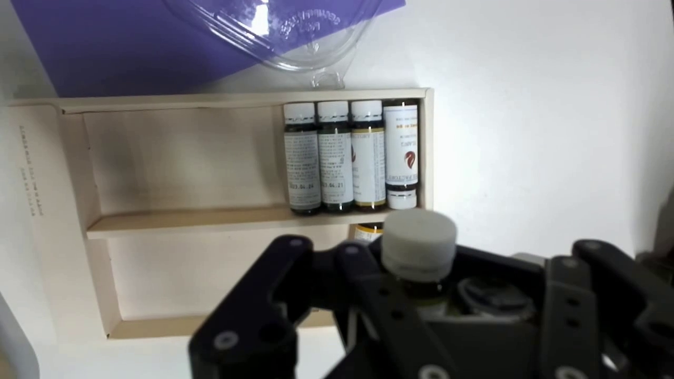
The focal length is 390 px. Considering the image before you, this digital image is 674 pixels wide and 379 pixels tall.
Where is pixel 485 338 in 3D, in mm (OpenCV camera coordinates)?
(34, 34, 89)

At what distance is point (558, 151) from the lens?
303 mm

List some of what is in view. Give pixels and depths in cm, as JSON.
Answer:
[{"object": "wooden tray", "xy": [41, 221], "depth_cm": 27.1}]

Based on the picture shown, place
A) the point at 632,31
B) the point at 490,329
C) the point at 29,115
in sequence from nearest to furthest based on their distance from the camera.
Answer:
the point at 490,329 → the point at 29,115 → the point at 632,31

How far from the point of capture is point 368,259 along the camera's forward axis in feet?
0.396

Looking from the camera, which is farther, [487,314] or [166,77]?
[166,77]

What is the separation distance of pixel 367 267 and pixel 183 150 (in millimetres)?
221

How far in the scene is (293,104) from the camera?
0.884 feet

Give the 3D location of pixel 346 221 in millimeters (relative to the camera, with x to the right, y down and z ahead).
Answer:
(6, 22, 287)

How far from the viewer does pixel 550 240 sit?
0.318 m

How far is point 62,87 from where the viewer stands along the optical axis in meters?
0.279

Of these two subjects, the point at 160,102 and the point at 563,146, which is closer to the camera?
the point at 160,102

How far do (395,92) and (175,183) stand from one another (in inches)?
6.98

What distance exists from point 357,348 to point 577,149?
292 mm

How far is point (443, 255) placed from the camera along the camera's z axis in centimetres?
12.1

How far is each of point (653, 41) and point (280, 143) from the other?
0.947 ft

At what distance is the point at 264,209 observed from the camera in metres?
0.300

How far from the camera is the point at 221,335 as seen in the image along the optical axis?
0.087 metres
